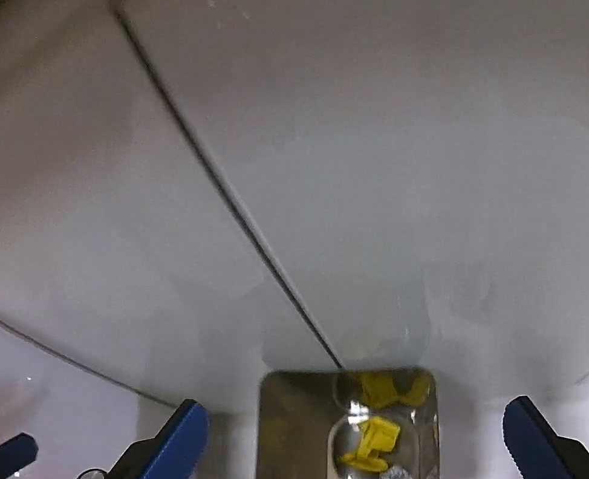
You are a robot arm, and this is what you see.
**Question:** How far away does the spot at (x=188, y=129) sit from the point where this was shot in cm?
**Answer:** 14 centimeters

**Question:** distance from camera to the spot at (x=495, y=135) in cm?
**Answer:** 12 centimeters

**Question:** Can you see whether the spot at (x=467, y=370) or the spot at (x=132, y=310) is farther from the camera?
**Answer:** the spot at (x=467, y=370)

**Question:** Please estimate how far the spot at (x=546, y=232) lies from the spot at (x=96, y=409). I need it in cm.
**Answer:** 58 centimeters

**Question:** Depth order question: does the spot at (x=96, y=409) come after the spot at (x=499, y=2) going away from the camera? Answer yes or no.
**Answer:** yes

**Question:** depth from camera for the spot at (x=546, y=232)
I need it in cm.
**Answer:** 16 centimeters

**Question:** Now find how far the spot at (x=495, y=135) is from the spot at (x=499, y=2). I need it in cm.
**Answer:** 6 centimeters

